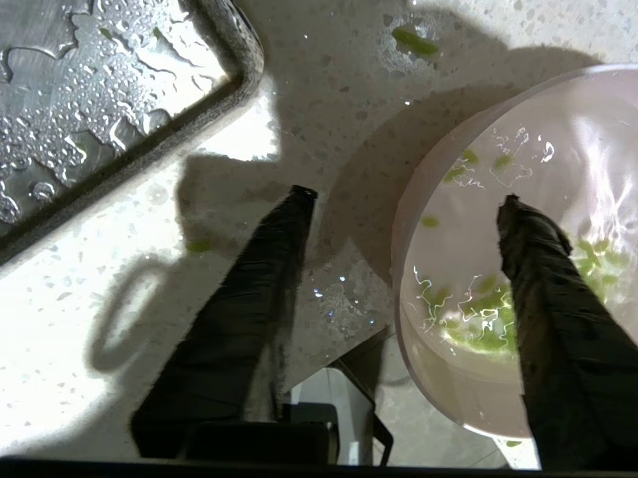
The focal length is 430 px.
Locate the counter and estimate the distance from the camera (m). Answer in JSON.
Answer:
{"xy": [66, 372], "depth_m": 0.166}

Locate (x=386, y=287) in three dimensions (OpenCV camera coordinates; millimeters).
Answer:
(28, 20, 176)

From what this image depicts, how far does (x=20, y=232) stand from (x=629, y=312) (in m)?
0.227

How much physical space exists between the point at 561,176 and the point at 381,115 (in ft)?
0.234

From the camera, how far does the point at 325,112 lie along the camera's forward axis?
15.0cm

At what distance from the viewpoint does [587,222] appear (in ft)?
0.516

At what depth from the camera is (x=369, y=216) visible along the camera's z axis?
16.5cm

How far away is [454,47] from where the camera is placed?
5.86 inches

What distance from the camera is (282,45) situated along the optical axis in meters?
0.141

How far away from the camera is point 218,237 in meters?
0.158

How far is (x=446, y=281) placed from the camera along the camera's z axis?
0.166m

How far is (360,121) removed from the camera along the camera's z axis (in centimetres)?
15.2

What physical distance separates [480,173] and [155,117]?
0.114 metres

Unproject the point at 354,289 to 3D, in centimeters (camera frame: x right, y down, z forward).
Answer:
(1.5, 2.1, 17.5)

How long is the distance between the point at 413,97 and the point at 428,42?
0.061 ft
